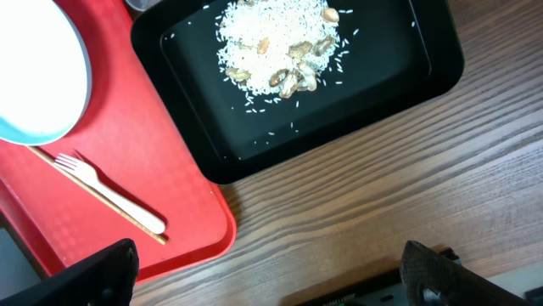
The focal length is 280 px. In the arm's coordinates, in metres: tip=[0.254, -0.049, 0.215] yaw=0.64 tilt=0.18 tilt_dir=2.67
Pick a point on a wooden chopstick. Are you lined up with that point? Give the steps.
Wooden chopstick: at (42, 155)
Spot straight below the gripper: (286, 131)
Error right in the picture ≈ -0.306 m
Error up in the picture ≈ -0.038 m
Picture right, in the arm's axes = (cos(yaw), sin(yaw)) = (cos(0.64), sin(0.64)) = (0.802, 0.597)
Picture up, in the arm's axes = (-sin(yaw), cos(yaw)) = (-0.597, 0.802)
Move = error right × picture right + error up × picture up = -0.306 × (0.802, 0.597) + (-0.038) × (-0.597, 0.802) = (-0.223, -0.213) m
New position = tip + move = (0.254, -0.049) + (-0.223, -0.213) = (0.031, -0.262) m
Length of the move = √((-0.223)² + (-0.213)²) = 0.308 m
Lined up (within 0.02 m)? 0.308 ≥ 0.02, so no
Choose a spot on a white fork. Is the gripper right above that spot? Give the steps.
White fork: at (76, 167)
Spot straight below the gripper: (286, 131)
Error right in the picture ≈ -0.265 m
Error up in the picture ≈ -0.052 m
Picture right, in the arm's axes = (cos(yaw), sin(yaw)) = (cos(0.64), sin(0.64)) = (0.802, 0.597)
Picture up, in the arm's axes = (-sin(yaw), cos(yaw)) = (-0.597, 0.802)
Move = error right × picture right + error up × picture up = -0.265 × (0.802, 0.597) + (-0.052) × (-0.597, 0.802) = (-0.181, -0.200) m
New position = tip + move = (0.254, -0.049) + (-0.181, -0.200) = (0.073, -0.249) m
Length of the move = √((-0.181)² + (-0.200)²) = 0.270 m
Lined up (within 0.02 m)? 0.270 ≥ 0.02, so no
